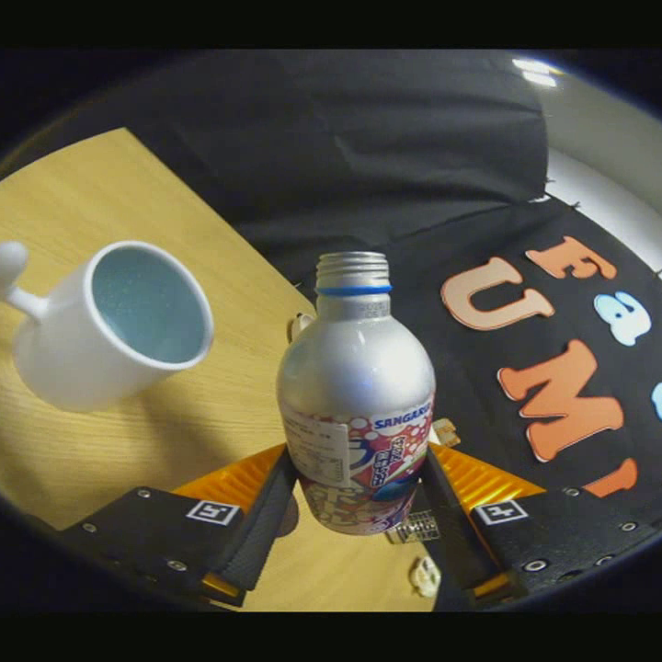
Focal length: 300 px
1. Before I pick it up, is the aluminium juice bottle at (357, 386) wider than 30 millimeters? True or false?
true
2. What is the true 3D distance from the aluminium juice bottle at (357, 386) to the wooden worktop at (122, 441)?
142 millimeters
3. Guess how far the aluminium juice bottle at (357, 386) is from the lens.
98 millimeters
